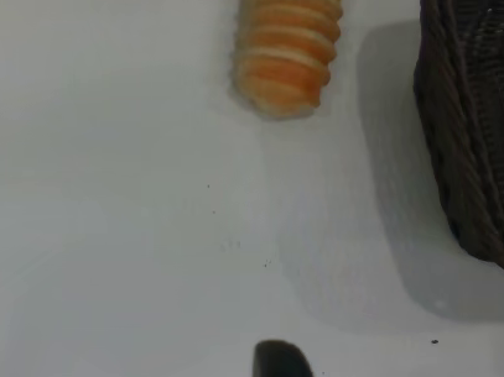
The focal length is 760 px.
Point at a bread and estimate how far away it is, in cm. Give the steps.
Position in the image: (289, 16)
Endpoints: (239, 9), (340, 22)
Size in the image = sqrt((340 - 239)^2 + (22 - 9)^2) = 102 px
Actual size: about 6.4 cm
Distance = focal length * actual size / size in the image = 760 * 6.4 / 102 = 47.7 cm
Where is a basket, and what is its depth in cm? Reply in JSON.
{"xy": [488, 104], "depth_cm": 48.0}
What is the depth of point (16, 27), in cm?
50.7
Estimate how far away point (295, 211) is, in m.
0.473
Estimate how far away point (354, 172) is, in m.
0.481
